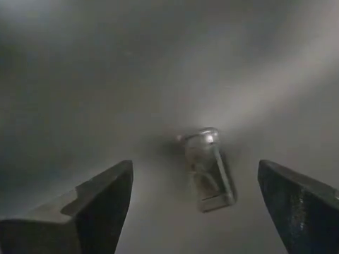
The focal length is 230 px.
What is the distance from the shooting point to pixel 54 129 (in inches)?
9.76

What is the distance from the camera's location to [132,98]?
0.812 ft

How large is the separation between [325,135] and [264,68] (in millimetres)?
101

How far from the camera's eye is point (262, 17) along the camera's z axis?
24.7cm

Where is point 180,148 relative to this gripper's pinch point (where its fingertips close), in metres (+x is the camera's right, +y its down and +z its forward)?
(-0.001, 0.003, 0.137)

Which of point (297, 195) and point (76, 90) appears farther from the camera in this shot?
point (76, 90)

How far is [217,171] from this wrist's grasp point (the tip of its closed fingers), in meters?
0.145

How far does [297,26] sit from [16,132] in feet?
1.071

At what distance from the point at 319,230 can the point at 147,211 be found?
201 mm

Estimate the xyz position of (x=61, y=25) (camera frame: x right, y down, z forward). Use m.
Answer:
(-0.116, -0.109, 0.249)

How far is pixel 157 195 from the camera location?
24.6 centimetres

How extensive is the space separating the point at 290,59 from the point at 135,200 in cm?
22.7

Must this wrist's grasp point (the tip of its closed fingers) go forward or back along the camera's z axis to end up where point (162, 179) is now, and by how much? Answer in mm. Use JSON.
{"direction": "forward", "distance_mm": 137}

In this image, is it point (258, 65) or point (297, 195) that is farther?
point (258, 65)

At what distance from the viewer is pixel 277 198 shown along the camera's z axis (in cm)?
8.7

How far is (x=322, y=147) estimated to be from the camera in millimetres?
245

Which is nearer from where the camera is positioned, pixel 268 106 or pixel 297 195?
pixel 297 195

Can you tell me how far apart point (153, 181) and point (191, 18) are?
181 millimetres

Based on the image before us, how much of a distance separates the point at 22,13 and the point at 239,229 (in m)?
0.331

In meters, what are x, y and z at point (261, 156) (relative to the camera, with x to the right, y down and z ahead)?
(0.100, 0.032, 0.245)

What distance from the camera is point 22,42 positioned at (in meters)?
0.249

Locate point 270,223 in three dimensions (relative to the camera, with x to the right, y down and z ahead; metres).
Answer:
(0.111, 0.105, 0.245)

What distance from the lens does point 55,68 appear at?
0.815ft

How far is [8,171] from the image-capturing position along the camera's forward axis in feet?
0.814

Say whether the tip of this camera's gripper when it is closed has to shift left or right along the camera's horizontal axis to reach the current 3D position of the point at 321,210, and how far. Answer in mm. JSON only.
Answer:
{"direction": "right", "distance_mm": 32}
